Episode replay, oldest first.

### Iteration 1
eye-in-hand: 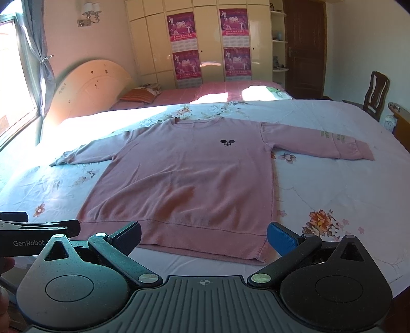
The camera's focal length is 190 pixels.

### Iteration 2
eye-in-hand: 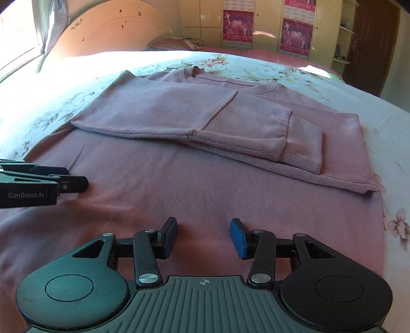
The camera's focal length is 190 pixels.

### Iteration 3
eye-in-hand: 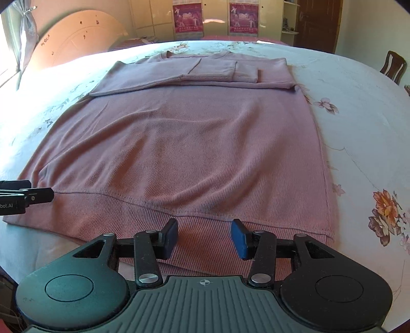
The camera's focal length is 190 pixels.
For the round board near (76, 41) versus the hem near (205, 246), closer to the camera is the hem.
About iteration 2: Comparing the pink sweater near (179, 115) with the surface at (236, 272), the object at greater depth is the pink sweater near (179, 115).
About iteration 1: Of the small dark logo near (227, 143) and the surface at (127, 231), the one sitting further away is the small dark logo near (227, 143).
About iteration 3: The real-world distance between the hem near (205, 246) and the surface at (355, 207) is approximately 0.182 m.
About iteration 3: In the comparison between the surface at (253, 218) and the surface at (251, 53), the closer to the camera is the surface at (253, 218).
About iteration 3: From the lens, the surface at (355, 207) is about 0.174 m away.
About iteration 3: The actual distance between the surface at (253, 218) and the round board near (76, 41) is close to 1.863 m.
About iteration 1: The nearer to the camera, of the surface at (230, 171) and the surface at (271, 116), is the surface at (230, 171).
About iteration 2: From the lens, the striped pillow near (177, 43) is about 1.503 m away.
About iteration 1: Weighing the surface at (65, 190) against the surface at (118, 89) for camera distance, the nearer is the surface at (65, 190).
